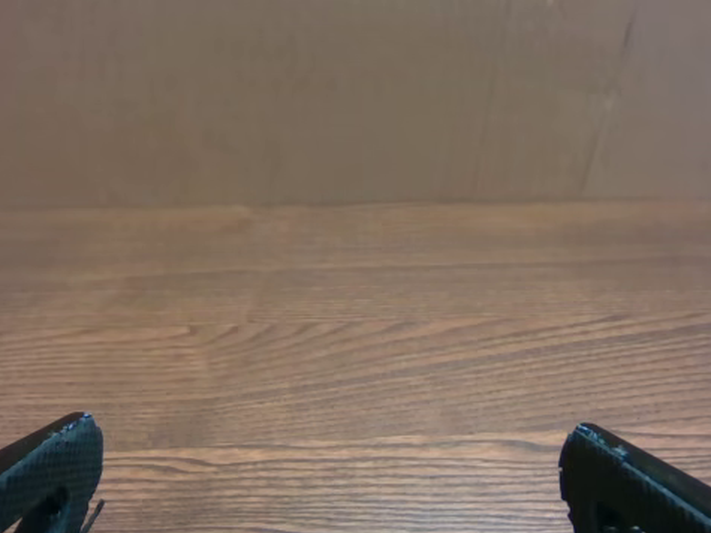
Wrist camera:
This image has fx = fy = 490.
For the spot at pixel (36, 87) versus the spot at pixel (466, 466), the deeper object is the spot at pixel (36, 87).
Measured from the camera, the closer of the spot at pixel (321, 363) and the spot at pixel (404, 315) is the spot at pixel (321, 363).
The spot at pixel (687, 90) has a depth from the camera of 58.9 centimetres.
The spot at pixel (681, 455) sits 29.8 centimetres from the camera.
The spot at pixel (527, 207) appears at a camera distance of 62.6 centimetres.
distance from the spot at pixel (681, 455) to the spot at pixel (466, 466) is roughly 13.3 centimetres
Going straight from the spot at pixel (404, 315) to the spot at pixel (527, 207) covers 30.0 centimetres.
